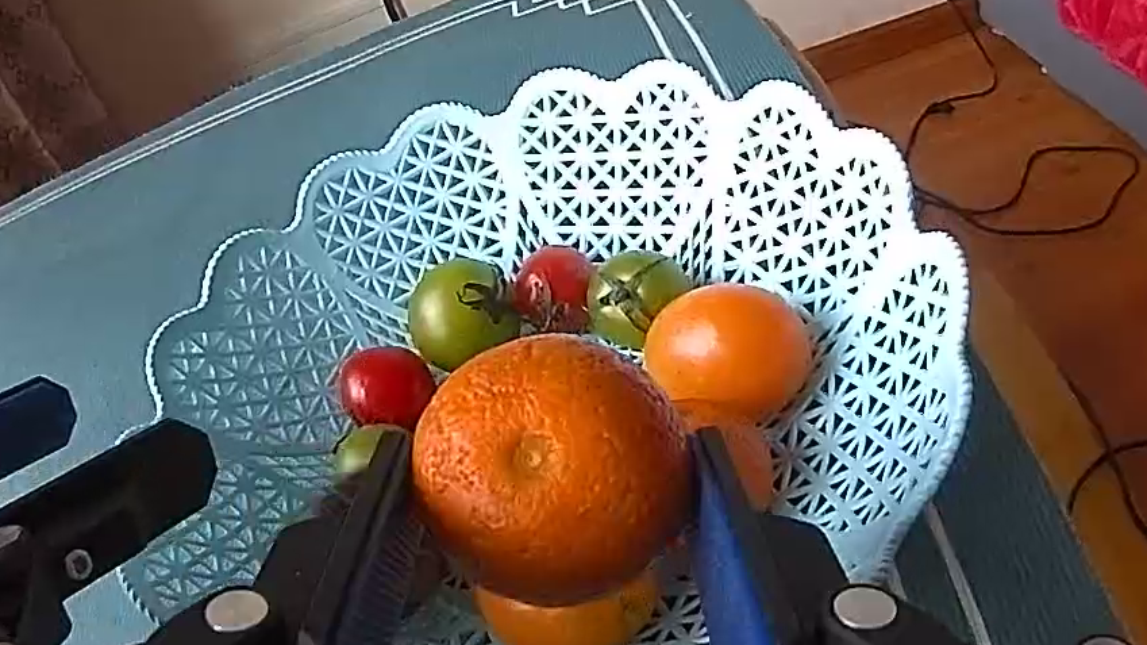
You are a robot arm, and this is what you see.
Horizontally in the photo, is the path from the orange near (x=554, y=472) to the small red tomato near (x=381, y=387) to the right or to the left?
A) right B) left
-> B) left
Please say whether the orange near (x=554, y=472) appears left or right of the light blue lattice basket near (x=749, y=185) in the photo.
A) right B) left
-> B) left
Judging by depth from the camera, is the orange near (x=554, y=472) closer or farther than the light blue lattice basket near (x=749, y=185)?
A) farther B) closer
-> B) closer
